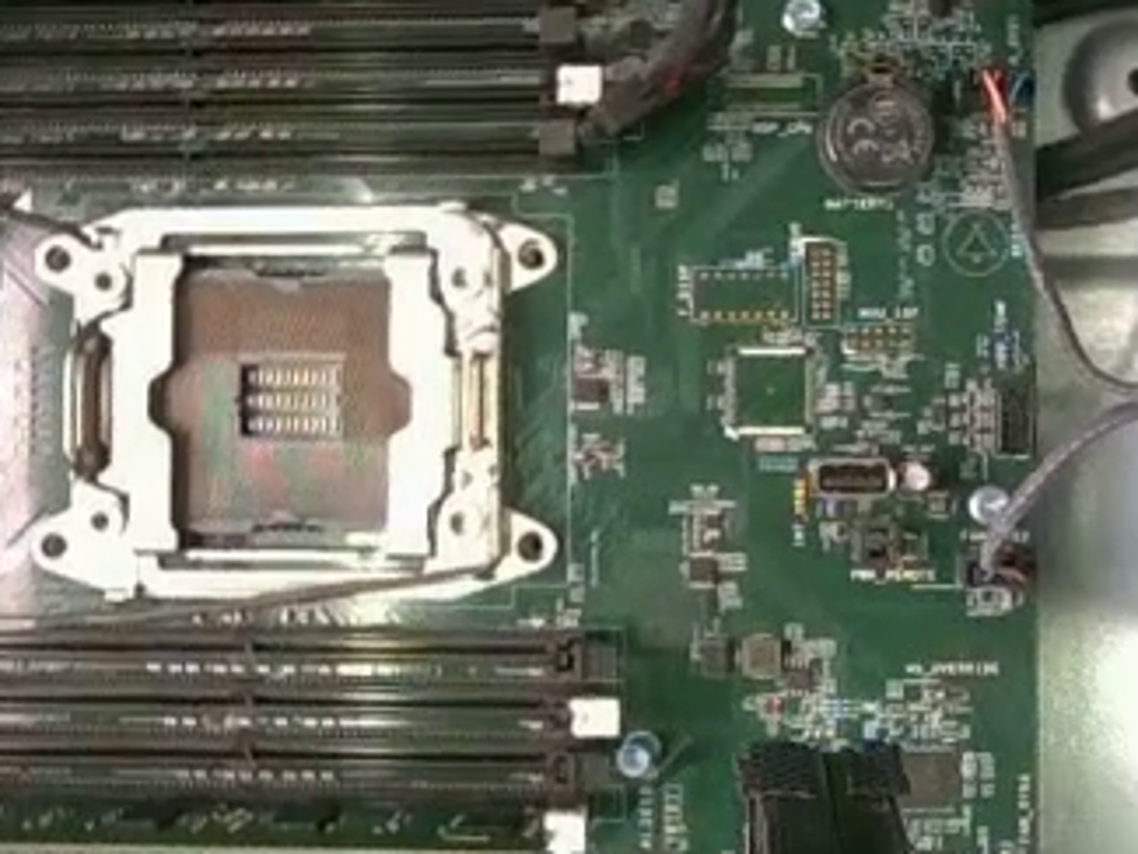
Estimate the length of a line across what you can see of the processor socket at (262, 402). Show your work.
Physical size ≈ 8.4 cm
Edge pixels: (68, 402), (498, 402)
Apparent size = 498 - 68 = 430 px
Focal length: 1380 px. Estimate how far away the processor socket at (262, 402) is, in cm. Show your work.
Distance = focal length × physical size / apparent size = 1380 × 8.4 / 430 = 27.0 cm
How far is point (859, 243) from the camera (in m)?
0.268
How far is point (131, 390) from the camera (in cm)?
26.5
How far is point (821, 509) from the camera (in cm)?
26.5
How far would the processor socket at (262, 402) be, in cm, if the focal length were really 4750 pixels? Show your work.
Distance = focal length × physical size / apparent size = 4750 × 8.4 / 430 = 92.8 cm
